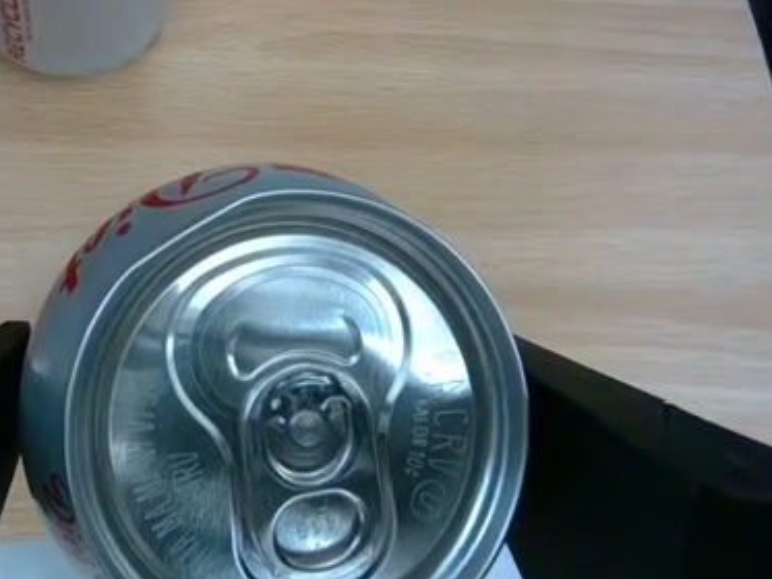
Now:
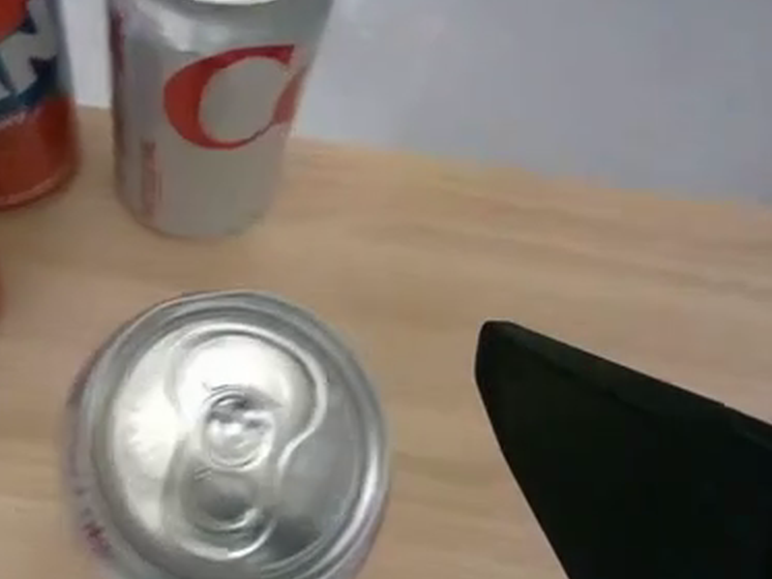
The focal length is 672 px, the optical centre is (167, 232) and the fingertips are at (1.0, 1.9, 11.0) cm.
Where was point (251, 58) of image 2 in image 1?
out of view
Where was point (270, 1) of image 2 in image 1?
out of view
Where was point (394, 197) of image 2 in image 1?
out of view
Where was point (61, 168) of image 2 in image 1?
out of view
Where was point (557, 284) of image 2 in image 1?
[498, 81]
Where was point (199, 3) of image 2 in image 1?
out of view
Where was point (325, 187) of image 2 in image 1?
out of view
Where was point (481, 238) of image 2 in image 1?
[412, 39]
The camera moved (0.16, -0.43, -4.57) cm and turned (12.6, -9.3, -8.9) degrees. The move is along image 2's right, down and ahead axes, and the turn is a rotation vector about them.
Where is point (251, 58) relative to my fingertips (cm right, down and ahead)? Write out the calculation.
In image 1: out of view, so can't triangulate
Estimated depth ~ 17.5 cm
Right of the camera = (x - centre x) * depth / focal length = (251 - 167) * 17.5 / 672 = 2.2 cm
Down from the camera = (y - centre y) * depth / focal length = (58 - 232) * 17.5 / 672 = -4.5 cm
From the fingertips = (right, down, depth) - fingertips = (2.2, -4.5, 17.5) - (1.0, 1.9, 11.0) = (1.2, -6.4, 6.5) cm
Is that point where the fingertips would close? no
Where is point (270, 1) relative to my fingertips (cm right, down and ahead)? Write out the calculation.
In image 1: out of view, so can't triangulate
Estimated depth ~ 16.7 cm
Right of the camera = (x - centre x) * depth / focal length = (270 - 167) * 16.7 / 672 = 2.6 cm
Down from the camera = (y - centre y) * depth / focal length = (1 - 232) * 16.7 / 672 = -5.7 cm
From the fingertips = (right, down, depth) - fingertips = (2.6, -5.7, 16.7) - (1.0, 1.9, 11.0) = (1.6, -7.6, 5.7) cm
Is that point where the fingertips would close? no
